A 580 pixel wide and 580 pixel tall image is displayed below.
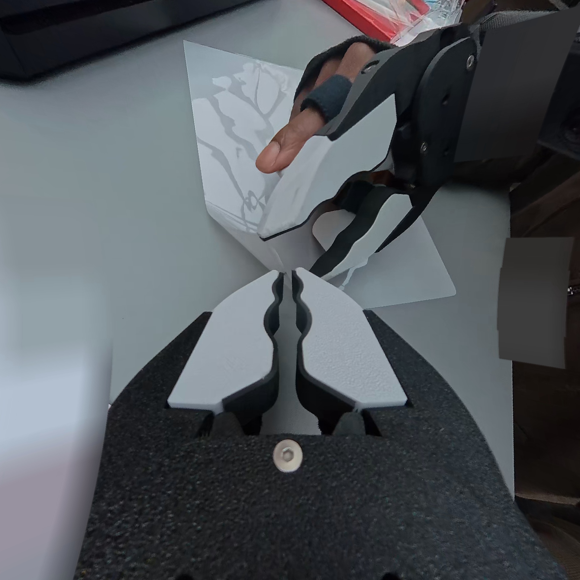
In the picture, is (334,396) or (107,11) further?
(107,11)

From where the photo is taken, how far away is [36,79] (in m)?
0.175

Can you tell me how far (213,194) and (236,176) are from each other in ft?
0.093

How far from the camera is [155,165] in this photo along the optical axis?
0.181 m

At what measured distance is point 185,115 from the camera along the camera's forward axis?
20.9cm

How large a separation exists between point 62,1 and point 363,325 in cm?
27.8

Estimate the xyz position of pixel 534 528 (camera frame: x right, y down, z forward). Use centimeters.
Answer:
(19.9, 19.4, 19.8)

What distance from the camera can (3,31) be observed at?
145 millimetres

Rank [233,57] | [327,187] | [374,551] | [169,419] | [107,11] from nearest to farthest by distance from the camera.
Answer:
[374,551], [169,419], [327,187], [107,11], [233,57]

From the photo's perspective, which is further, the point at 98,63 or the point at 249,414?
the point at 98,63

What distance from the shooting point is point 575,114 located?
106mm

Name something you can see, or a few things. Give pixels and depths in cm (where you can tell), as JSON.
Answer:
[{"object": "red box", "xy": [373, 15], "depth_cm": 39.5}, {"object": "grey table", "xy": [88, 194]}, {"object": "glossy white folded sheet", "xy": [233, 147], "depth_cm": 21.3}]

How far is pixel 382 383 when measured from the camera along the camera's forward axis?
69 millimetres

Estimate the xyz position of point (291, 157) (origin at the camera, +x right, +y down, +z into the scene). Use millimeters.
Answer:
(1, -70, 129)

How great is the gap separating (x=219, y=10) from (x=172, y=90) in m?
0.159

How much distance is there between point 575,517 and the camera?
0.183 metres

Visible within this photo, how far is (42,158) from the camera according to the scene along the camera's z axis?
0.511 ft
